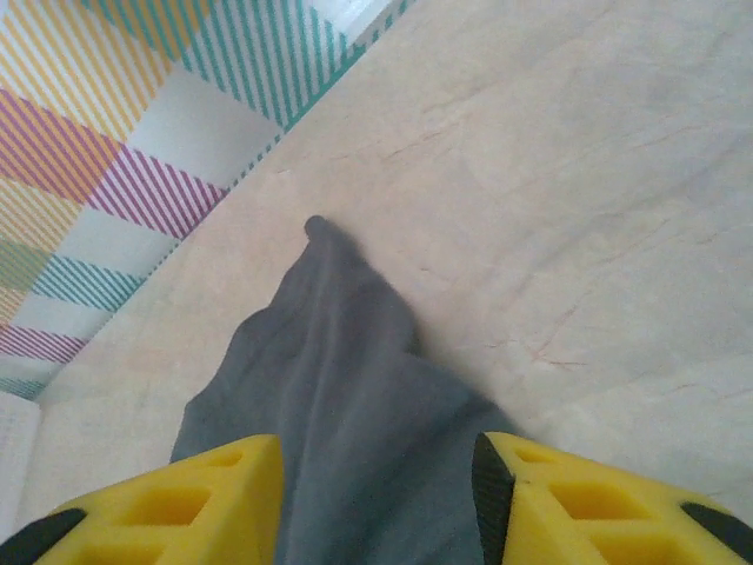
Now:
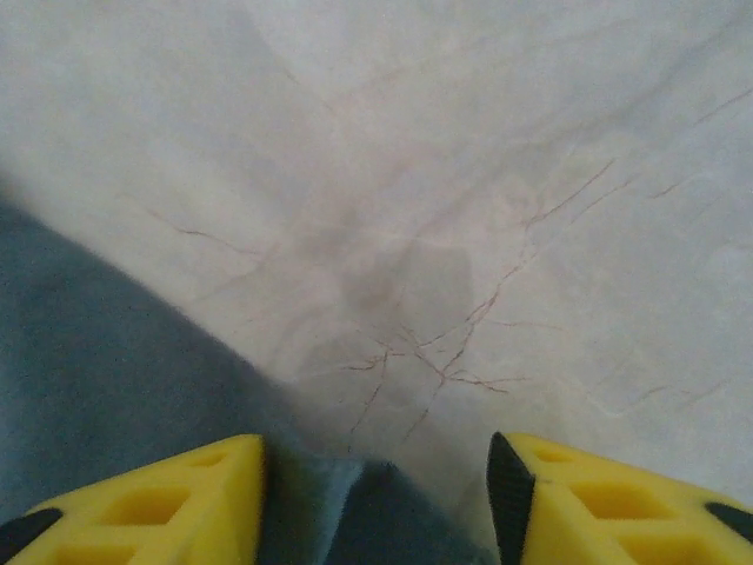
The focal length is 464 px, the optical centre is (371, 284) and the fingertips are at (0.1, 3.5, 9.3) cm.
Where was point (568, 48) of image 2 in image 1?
[644, 151]
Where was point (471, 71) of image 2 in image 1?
[577, 172]
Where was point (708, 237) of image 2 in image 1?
[744, 271]
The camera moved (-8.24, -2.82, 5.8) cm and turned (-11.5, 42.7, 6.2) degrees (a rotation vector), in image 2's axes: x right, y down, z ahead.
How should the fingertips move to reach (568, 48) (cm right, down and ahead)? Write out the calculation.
In image 1: (644, 151)
Lens distortion: small
With the camera's turn undone = (644, 151) rotated by (11.5, -42.7, -6.2) degrees = (255, 52)
Disparity in x = 255 − 568 = -313 px
Pixels from centre = 255 − 371 = -116 px
Depth = (focal length × move right − pixels from centre × move ahead) / disparity = (464 × (-8.24) − (-116) × 5.8) / (-313) = (-3823.36 − (-672.8)) / (-313) = -3150.56 / (-313) = 10.1 cm
Right of the camera = (x − centre x) × depth / focal length = (568 − 371) × 10.1 / 464 = 4.3 cm
Down from the camera = (y − centre y) × depth / focal length = (48 − 284) × 10.1 / 464 = -5.1 cm
Offset = (right, down, depth) − fingertips = (4.3, -5.1, 10.1) − (0.1, 3.5, 9.3) = (4.2, -8.6, 0.8) cm
Between the fingers? no
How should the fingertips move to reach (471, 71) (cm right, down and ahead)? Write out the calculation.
In image 1: (577, 172)
Lens distortion: small
With the camera's turn undone = (577, 172) rotated by (11.5, -42.7, -6.2) degrees = (194, 65)
Disparity in x = 194 − 471 = -277 px
Pixels from centre = 194 − 371 = -177 px
Depth = (focal length × move right − pixels from centre × move ahead) / disparity = (464 × (-8.24) − (-177) × 5.8) / (-277) = (-3823.36 − (-1026.6)) / (-277) = -2796.76 / (-277) = 10.1 cm
Right of the camera = (x − centre x) × depth / focal length = (471 − 371) × 10.1 / 464 = 2.2 cm
Down from the camera = (y − centre y) × depth / focal length = (71 − 284) × 10.1 / 464 = -4.6 cm
Offset = (right, down, depth) − fingertips = (2.2, -4.6, 10.1) − (0.1, 3.5, 9.3) = (2.1, -8.1, 0.8) cm
Between the fingers? no
